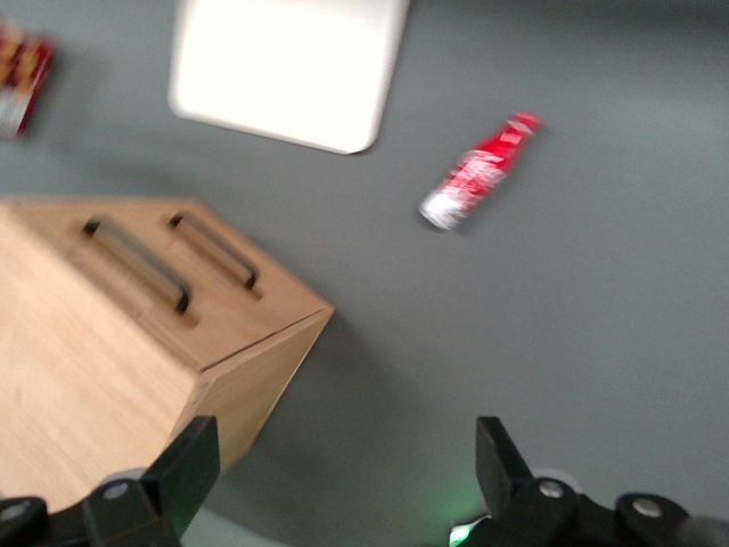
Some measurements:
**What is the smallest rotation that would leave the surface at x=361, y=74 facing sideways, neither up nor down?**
90 degrees

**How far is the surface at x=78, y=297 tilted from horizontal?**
3 degrees

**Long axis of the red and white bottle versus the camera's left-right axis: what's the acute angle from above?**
49 degrees

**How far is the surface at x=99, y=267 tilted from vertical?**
1 degree

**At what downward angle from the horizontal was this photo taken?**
68 degrees

